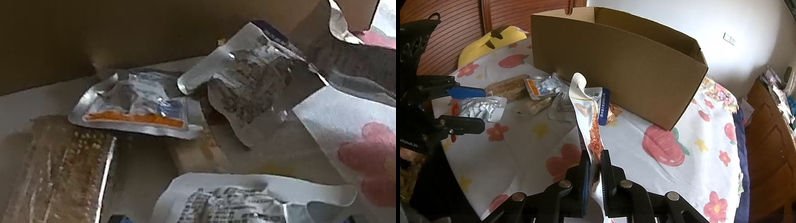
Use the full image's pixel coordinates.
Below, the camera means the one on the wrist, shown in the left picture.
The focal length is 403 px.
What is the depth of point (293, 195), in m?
0.130
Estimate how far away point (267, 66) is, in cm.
23.6
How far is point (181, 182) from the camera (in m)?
0.138
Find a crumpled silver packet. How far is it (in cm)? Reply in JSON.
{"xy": [251, 85], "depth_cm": 23.1}
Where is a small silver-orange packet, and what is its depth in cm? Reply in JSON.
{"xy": [136, 111], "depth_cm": 20.1}
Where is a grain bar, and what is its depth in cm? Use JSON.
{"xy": [58, 189], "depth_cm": 15.6}
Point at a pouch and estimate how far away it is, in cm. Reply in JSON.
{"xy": [388, 78], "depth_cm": 20.5}
